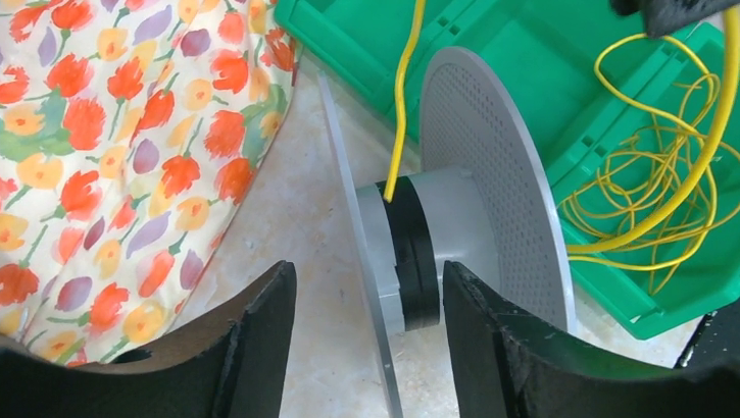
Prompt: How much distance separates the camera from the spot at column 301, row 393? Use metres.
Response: 0.316 m.

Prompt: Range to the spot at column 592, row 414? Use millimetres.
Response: 53 mm.

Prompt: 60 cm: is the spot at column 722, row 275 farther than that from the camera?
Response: No.

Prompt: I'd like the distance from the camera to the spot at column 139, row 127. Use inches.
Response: 13.4 in.

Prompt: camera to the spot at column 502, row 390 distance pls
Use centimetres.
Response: 8.1 cm.

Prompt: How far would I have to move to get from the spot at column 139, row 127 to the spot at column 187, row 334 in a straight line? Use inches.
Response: 12.0 in.

